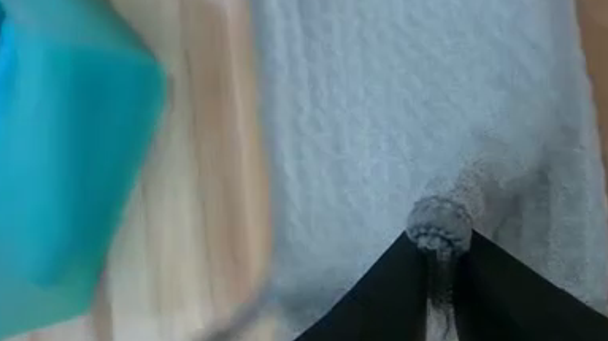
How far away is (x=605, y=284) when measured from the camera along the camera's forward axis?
110mm

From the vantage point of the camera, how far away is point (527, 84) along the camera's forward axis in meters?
0.123

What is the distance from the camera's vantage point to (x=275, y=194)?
190 millimetres

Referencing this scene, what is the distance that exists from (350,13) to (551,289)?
0.118m

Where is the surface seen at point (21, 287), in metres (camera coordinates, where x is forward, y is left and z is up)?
(0.296, 0.146, -0.061)

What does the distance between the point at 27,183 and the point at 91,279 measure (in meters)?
0.076

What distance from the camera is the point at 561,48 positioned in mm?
118

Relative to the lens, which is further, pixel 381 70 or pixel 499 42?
pixel 381 70

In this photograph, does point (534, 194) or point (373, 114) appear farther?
point (373, 114)

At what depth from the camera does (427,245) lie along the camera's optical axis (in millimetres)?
92

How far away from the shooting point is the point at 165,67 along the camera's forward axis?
10.92 inches

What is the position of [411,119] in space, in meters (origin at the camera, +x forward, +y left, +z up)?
(0.148, -0.032, 0.015)

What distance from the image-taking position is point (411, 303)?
7.1 centimetres

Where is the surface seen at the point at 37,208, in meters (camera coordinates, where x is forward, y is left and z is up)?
(0.278, 0.130, -0.019)

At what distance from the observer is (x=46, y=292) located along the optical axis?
306 millimetres

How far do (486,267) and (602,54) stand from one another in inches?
2.79

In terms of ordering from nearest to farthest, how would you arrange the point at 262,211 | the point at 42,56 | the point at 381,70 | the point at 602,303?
1. the point at 602,303
2. the point at 381,70
3. the point at 262,211
4. the point at 42,56

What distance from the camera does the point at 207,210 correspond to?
0.790 feet

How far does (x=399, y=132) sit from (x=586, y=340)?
10.0 cm

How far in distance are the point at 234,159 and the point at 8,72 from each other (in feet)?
0.576

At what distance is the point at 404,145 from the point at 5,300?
245 mm

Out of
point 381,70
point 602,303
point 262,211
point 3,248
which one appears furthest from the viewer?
point 3,248

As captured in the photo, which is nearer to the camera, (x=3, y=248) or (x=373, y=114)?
(x=373, y=114)
